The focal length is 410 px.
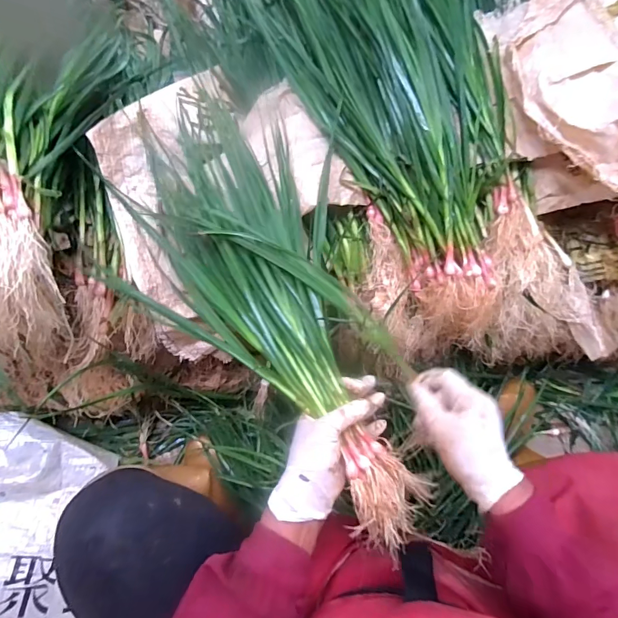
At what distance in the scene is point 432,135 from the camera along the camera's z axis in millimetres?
528

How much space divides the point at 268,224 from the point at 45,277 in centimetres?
26.0

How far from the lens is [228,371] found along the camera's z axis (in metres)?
0.715

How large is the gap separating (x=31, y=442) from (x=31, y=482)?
6.4 cm

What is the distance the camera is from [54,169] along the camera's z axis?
1.632ft

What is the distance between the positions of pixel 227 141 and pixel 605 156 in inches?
19.36

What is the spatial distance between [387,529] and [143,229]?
472mm

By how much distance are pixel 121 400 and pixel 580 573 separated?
0.625m

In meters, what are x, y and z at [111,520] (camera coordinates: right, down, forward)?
(-0.162, 0.173, 0.337)

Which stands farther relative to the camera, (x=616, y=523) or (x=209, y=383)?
(x=209, y=383)

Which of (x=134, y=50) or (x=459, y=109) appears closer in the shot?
(x=459, y=109)

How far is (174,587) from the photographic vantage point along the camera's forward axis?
0.344 metres

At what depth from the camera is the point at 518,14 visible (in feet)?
1.996

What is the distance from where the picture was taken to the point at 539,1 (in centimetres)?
59.8

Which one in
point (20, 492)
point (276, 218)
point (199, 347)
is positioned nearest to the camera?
point (276, 218)

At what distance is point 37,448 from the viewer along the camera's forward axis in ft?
2.299

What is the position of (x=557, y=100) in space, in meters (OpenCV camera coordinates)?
(0.322, -0.269, 0.532)

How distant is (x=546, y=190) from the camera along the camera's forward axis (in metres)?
0.602

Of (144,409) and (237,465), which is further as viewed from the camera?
(144,409)

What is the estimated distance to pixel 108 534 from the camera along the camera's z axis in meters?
0.331

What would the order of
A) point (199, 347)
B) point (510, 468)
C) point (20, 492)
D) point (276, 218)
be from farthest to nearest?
point (20, 492) → point (199, 347) → point (276, 218) → point (510, 468)

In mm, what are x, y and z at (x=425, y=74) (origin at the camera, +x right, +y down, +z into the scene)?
(154, -309, 543)

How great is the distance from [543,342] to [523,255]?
16.1 cm
